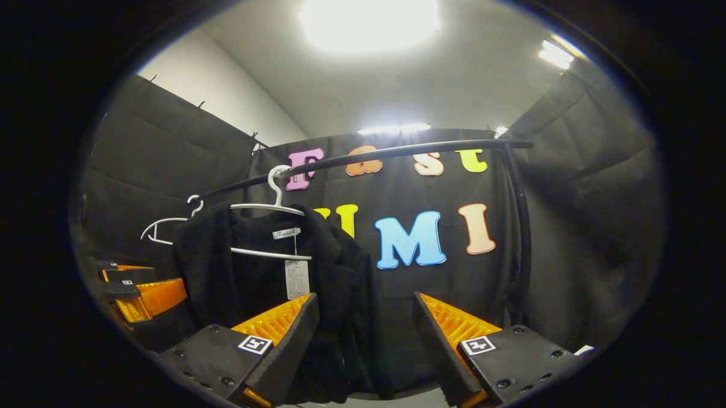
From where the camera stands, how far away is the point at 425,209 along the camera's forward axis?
40.03 inches

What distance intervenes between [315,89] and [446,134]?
1.769 metres

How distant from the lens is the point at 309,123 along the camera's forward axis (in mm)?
2656

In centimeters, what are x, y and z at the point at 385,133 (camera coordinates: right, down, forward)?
(15.6, -57.1, 129.5)

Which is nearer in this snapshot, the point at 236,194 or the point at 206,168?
the point at 206,168

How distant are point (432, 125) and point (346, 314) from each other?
300.6 cm

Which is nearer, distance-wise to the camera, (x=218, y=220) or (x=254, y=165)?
(x=218, y=220)

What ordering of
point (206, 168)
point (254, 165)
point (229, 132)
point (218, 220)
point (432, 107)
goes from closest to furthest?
point (218, 220), point (206, 168), point (229, 132), point (254, 165), point (432, 107)

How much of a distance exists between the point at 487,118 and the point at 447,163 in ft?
6.909

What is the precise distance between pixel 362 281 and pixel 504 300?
94.8 cm

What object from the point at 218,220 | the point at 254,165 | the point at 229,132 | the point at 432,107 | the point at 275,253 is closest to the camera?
the point at 218,220

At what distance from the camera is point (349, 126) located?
272.3cm

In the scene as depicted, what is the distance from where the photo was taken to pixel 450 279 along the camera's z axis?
0.844 metres

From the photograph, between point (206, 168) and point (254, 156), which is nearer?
point (206, 168)

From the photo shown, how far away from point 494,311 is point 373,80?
2649 millimetres

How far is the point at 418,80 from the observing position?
1.816 meters

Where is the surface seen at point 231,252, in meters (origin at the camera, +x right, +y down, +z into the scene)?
(-0.236, 0.094, 0.280)

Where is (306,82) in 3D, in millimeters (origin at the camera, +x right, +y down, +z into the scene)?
(-691, -1674, 1846)

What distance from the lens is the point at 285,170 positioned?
0.357m

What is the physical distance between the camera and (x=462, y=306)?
77.0 cm

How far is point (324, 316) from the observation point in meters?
0.282

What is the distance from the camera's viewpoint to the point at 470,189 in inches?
39.42

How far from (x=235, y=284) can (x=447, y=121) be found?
309.4 centimetres
